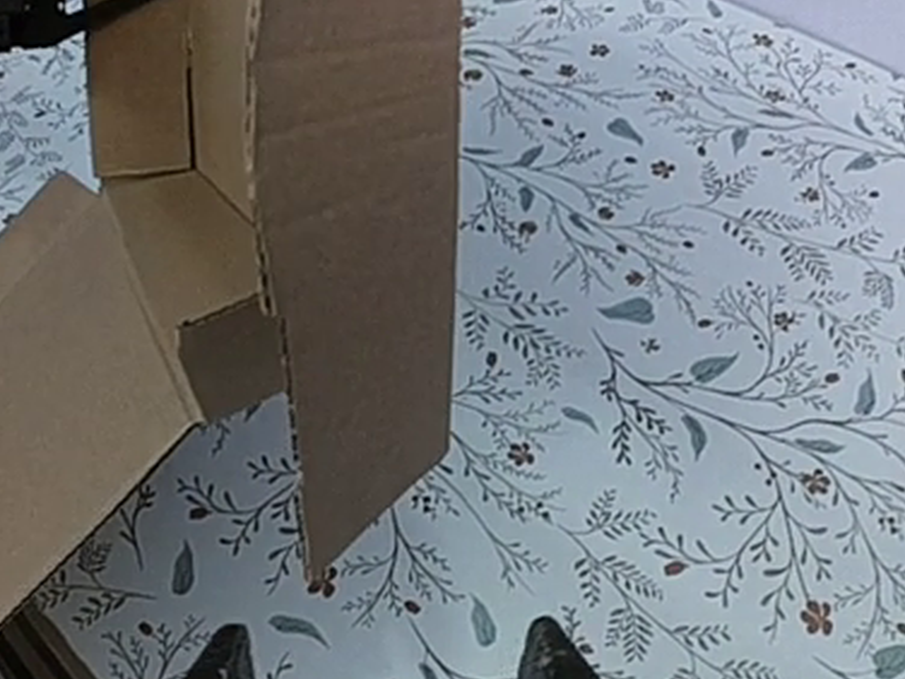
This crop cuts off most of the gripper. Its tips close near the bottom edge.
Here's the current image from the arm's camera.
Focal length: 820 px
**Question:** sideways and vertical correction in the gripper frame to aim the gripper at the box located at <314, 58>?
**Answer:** left: 11 mm, up: 56 mm

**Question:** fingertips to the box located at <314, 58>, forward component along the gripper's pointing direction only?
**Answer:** roughly 78 mm

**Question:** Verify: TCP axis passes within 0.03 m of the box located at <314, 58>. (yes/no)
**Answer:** no

